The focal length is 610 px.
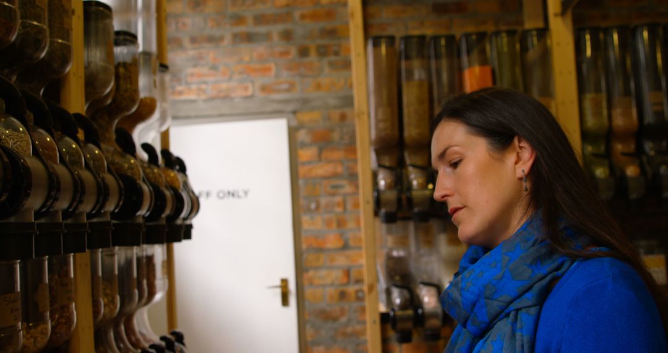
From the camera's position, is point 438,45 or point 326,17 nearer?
point 438,45

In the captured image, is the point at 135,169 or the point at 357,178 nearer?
the point at 135,169

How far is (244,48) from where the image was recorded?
369cm

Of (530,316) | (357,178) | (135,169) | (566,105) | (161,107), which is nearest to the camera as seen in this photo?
(530,316)

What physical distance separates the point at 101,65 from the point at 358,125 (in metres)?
1.13

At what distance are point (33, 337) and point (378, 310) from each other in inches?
61.0

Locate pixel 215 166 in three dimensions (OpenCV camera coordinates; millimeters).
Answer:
(-727, -59, 3736)

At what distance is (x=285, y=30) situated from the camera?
3678 mm

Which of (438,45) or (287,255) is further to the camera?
(287,255)

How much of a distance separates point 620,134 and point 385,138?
2.99 feet

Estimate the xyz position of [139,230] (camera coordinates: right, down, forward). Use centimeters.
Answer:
(-42, 12, 130)

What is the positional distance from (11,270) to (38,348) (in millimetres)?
189

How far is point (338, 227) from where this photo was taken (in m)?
3.62

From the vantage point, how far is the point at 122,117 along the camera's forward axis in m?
1.60

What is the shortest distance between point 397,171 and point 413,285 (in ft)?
1.51

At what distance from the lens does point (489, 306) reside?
1125 millimetres

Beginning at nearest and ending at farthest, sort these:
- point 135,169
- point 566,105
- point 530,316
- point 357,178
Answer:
point 530,316
point 135,169
point 566,105
point 357,178

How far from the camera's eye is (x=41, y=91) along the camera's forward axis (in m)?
1.16

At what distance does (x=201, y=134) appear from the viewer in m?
3.75

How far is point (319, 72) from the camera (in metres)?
3.68

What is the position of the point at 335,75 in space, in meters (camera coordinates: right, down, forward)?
(0.01, -0.61, 3.68)

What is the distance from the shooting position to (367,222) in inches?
89.7

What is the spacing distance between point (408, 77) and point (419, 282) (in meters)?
0.80
